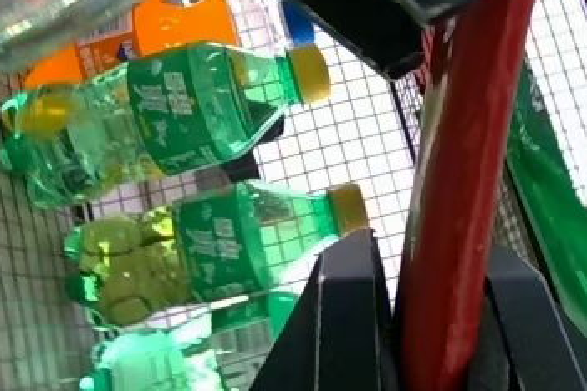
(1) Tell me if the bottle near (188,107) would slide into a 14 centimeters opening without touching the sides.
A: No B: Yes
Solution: B: Yes
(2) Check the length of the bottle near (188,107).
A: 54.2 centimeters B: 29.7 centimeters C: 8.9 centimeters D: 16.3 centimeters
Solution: D: 16.3 centimeters
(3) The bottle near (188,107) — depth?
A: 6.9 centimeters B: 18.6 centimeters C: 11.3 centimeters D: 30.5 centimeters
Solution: D: 30.5 centimeters
